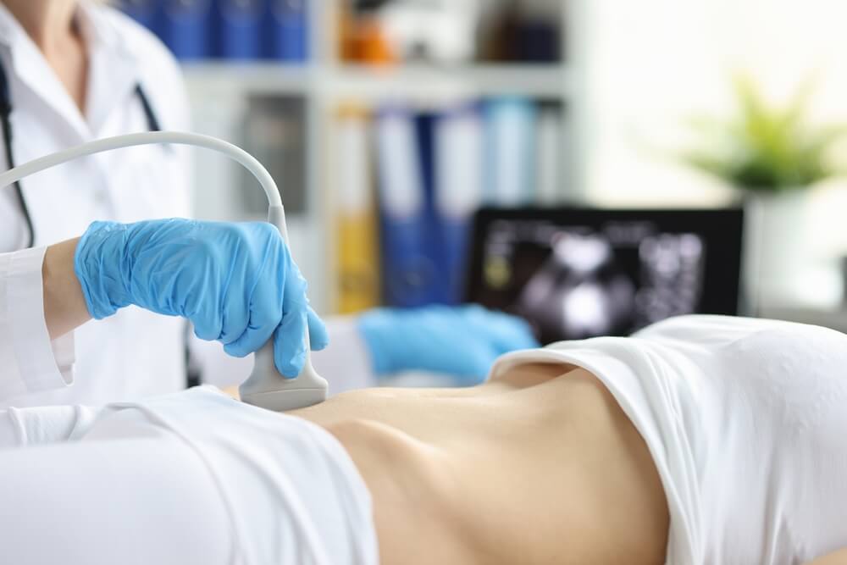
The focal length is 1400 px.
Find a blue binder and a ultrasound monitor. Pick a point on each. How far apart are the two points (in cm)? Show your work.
Blue binder: at (457, 189), depth: about 199.8 cm
Ultrasound monitor: at (605, 266), depth: about 168.2 cm
Difference across the image: about 20.3 cm
Depth difference = 199.8 - 168.2 = 31.6 cm
Straight-line distance = sqrt(difference across the image^2 + depth difference^2) = sqrt(20.3^2 + 31.6^2) = 37.6 cm
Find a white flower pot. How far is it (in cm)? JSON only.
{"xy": [777, 247], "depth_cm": 185.1}
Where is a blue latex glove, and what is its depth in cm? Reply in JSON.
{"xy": [203, 283], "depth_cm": 105.0}
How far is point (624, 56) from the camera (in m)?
2.117
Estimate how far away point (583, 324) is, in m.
1.681
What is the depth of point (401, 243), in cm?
199.8
